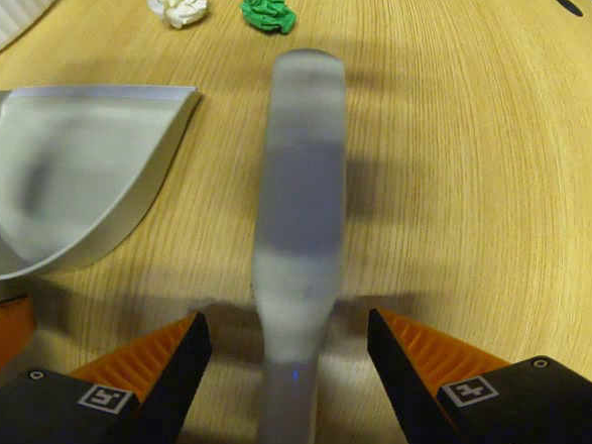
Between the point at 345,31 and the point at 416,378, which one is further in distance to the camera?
the point at 345,31

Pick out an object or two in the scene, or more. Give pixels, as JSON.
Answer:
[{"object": "small grey broom", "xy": [301, 209]}]

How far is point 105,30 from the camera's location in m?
0.200

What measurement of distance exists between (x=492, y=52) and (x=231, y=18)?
21.6cm

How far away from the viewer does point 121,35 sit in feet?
0.649

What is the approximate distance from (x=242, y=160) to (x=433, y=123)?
0.397 feet

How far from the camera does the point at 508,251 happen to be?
165 mm

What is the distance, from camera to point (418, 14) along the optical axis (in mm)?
201

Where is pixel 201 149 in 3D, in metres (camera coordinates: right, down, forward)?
(-0.055, -0.047, 0.178)

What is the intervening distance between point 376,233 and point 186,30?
21.6 cm

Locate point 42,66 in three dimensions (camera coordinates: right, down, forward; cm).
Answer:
(-23.1, -15.1, 19.3)

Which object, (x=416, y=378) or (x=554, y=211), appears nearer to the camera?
(x=416, y=378)

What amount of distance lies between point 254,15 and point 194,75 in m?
0.066

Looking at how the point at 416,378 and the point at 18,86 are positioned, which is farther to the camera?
the point at 18,86

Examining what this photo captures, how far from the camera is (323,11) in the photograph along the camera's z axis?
0.655ft

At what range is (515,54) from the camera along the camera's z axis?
194 mm

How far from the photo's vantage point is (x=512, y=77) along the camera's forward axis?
0.189 m

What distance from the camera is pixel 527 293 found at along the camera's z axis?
0.160 metres
